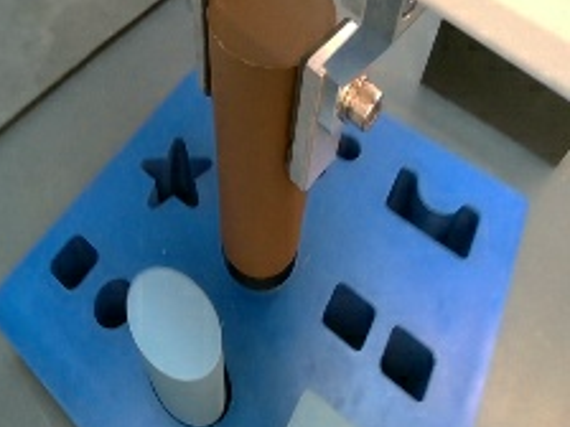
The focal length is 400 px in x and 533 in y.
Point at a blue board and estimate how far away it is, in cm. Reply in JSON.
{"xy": [408, 250], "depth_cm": 22.8}
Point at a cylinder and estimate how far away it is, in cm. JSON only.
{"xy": [263, 21], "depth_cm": 12.6}
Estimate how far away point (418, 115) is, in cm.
34.8
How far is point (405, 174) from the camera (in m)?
0.259
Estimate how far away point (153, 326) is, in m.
0.155
